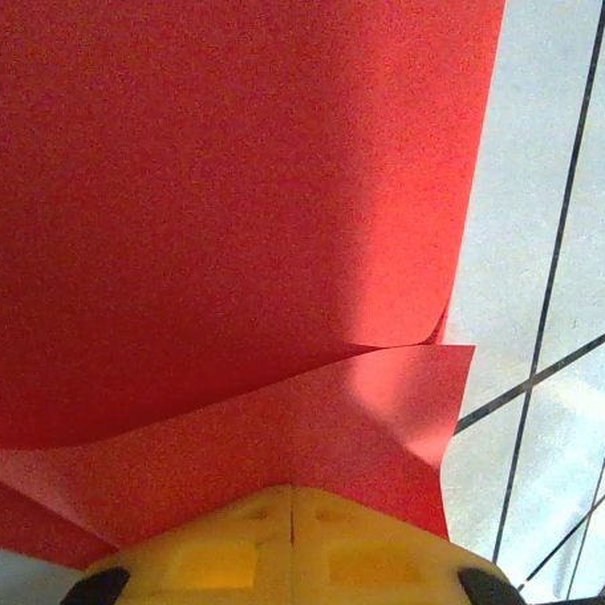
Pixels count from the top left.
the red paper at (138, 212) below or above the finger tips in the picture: above
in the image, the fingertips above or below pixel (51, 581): above
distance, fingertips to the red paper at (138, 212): 2.3 inches
